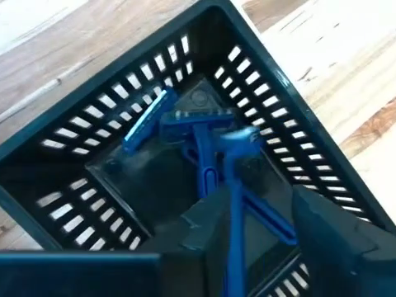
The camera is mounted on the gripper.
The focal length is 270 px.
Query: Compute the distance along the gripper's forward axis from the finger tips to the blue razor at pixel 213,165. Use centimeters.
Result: 2.4
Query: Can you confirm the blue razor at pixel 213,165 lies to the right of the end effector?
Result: No.
